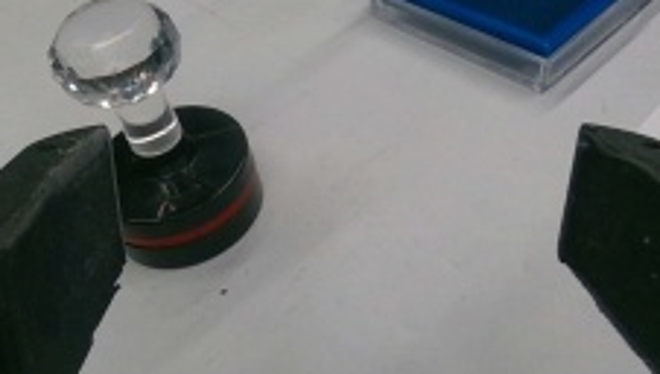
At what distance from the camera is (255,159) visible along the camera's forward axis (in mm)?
227

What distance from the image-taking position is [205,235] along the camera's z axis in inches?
7.55

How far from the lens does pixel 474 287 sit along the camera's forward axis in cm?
17.7

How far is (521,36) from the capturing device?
0.222 meters

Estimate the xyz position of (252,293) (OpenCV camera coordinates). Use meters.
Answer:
(-0.023, 0.032, 0.188)

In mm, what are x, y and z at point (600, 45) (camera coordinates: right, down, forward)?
(97, -51, 232)

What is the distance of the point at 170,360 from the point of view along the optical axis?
0.177 meters

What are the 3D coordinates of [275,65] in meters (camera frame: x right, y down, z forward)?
(-0.023, -0.050, 0.263)

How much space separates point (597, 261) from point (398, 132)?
4.94 inches

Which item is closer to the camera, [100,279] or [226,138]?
[100,279]

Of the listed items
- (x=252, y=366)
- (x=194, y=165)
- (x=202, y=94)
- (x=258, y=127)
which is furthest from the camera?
(x=202, y=94)

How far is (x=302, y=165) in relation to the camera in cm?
22.1

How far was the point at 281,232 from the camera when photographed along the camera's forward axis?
202 mm

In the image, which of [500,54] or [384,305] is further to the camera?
[500,54]

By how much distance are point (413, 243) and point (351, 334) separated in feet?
0.113

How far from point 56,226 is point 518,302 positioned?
12.6 cm

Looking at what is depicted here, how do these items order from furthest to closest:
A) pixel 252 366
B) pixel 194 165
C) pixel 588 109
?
pixel 588 109 → pixel 194 165 → pixel 252 366

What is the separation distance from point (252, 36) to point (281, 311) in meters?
0.143

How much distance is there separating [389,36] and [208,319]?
0.140 m

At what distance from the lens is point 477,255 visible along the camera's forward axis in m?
0.183

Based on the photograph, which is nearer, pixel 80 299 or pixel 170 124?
pixel 80 299

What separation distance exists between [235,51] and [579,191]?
0.197 meters

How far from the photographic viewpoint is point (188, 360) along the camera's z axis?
0.578 feet
